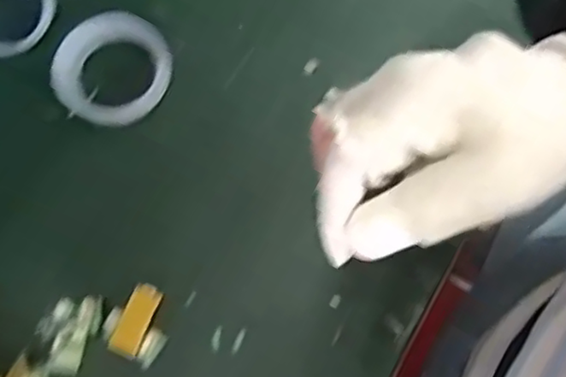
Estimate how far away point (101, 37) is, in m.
0.362
